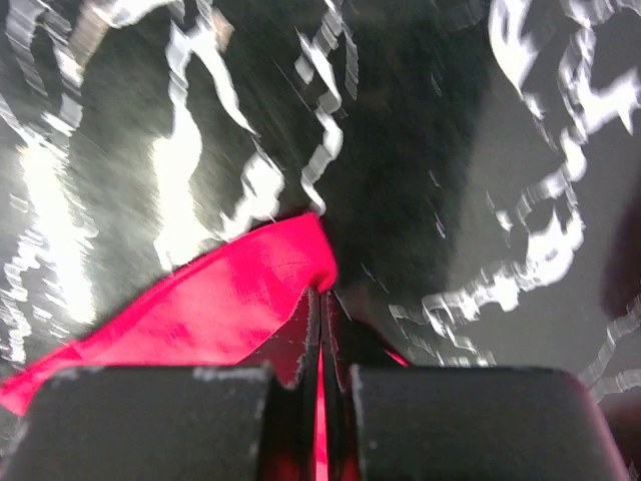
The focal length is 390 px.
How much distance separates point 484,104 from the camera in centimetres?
12.1

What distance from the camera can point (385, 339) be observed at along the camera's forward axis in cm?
16.1

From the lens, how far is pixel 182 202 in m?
0.14

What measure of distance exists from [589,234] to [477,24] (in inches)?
3.27

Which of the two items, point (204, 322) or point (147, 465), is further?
point (204, 322)

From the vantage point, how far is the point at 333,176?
13.2 cm

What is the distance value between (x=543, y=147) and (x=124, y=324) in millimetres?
167

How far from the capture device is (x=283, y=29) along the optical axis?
113 mm

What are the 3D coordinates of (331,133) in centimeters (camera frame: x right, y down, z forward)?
(0.2, -3.6, 12.6)

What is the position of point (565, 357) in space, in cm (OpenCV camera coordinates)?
(10.1, 4.7, 16.3)

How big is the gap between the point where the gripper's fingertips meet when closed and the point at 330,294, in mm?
12

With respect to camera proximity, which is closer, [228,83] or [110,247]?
[228,83]

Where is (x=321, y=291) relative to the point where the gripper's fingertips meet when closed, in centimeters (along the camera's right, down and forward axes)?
(0.0, -0.2, -0.4)

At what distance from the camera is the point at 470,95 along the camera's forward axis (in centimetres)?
12.0

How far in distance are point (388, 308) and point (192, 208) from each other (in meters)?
0.08

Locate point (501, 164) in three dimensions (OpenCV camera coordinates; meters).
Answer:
(0.058, -0.026, 0.129)

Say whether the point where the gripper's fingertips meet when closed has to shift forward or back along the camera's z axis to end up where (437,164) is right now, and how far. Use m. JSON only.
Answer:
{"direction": "back", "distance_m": 0.020}

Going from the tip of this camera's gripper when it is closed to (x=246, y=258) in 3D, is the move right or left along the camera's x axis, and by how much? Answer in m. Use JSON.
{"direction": "left", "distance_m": 0.026}

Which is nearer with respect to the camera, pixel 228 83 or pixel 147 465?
pixel 147 465

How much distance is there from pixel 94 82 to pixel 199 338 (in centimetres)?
9.8

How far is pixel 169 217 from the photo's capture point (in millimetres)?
139

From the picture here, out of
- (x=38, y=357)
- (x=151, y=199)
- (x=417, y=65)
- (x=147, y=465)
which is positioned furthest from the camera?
(x=38, y=357)

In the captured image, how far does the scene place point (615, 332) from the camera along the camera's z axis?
157 mm

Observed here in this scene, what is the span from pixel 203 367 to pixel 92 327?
0.15m

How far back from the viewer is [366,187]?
0.437ft

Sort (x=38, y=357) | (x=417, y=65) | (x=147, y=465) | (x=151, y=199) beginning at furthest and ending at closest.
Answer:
(x=38, y=357) > (x=151, y=199) > (x=417, y=65) > (x=147, y=465)

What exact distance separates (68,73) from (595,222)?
181 mm
